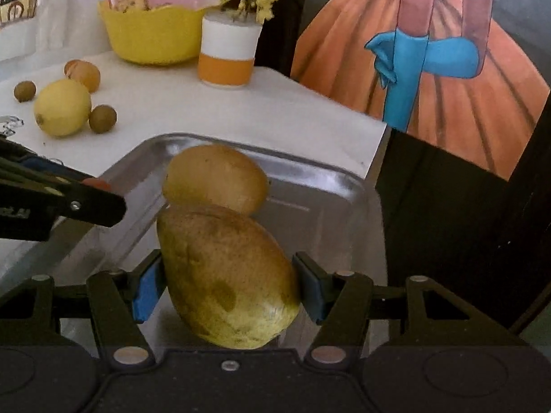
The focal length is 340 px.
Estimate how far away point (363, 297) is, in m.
0.08
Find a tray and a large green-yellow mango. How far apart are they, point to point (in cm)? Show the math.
Tray: pixel (322, 211), depth ≈ 25.3 cm
Large green-yellow mango: pixel (232, 286), depth ≈ 10.7 cm
Difference in the image plane ≈ 7.1 cm
Depth difference = 25.3 − 10.7 = 14.6 cm
Straight-line distance = √(difference in the image plane² + depth difference²) = √(7.1² + 14.6²) = 16.2 cm
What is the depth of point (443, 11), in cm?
52.1
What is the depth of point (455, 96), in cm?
58.4
